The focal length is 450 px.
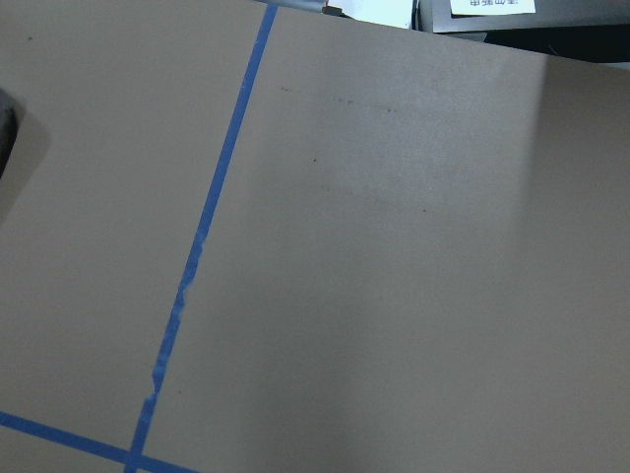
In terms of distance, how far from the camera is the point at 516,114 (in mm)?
383

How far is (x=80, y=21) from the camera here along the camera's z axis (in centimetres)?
42.6

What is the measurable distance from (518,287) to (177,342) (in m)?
0.273

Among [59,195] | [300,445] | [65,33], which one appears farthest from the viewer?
[65,33]

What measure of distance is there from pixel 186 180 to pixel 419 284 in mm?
213

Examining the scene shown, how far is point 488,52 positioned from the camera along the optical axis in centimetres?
39.5

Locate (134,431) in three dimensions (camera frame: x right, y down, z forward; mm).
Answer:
(-141, 152, 353)

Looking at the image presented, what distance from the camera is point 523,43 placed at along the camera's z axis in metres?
0.444

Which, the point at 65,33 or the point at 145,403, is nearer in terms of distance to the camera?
the point at 145,403

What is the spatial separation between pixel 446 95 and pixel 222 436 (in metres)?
0.332

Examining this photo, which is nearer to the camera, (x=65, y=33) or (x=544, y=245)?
(x=544, y=245)

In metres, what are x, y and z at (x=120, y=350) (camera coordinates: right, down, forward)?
(-0.157, 0.093, 0.365)

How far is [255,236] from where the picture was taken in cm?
37.7

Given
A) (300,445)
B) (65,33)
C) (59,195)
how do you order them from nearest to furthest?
(300,445) → (59,195) → (65,33)

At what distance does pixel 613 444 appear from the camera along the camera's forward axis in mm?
331

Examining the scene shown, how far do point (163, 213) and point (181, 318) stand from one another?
90 mm

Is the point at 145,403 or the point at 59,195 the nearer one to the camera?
the point at 145,403

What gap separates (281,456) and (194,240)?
0.598 ft

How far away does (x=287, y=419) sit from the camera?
1.141 feet

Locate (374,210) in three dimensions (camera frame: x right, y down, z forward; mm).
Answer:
(48, -20, 375)

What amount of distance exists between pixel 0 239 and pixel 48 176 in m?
0.067

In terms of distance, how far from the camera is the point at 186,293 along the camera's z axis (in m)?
0.371

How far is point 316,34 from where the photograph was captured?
408 millimetres
